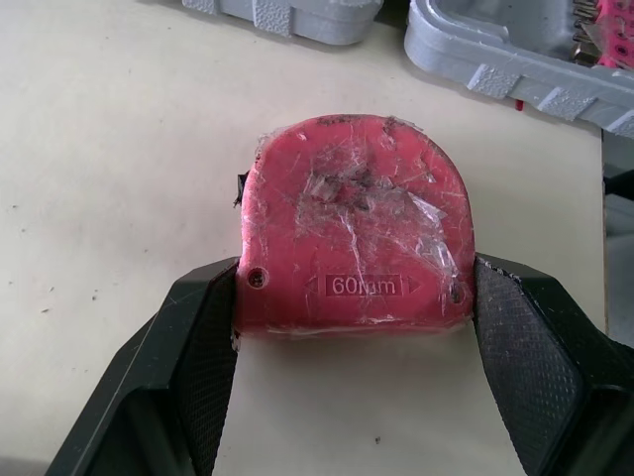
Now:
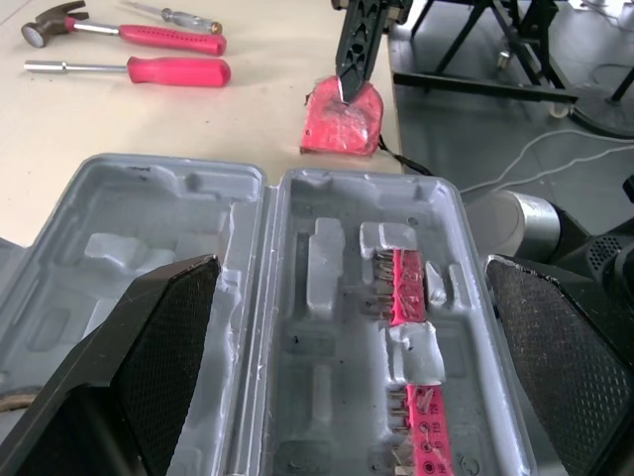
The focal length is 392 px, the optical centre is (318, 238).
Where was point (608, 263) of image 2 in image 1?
out of view
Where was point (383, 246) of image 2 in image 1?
out of view
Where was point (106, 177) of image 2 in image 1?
out of view
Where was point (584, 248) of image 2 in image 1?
out of view
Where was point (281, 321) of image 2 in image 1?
out of view
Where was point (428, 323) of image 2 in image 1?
out of view
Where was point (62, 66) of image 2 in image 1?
out of view
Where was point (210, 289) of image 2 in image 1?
on the gripper
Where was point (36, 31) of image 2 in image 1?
out of view
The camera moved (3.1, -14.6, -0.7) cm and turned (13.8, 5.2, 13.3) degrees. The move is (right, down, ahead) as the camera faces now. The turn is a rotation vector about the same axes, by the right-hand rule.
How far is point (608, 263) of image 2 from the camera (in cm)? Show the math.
Same point in image 1: out of view, so can't triangulate
Depth by eye ~ 27.8 cm
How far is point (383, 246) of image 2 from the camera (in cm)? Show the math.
Same point in image 1: out of view, so can't triangulate
Depth by eye ~ 23.0 cm
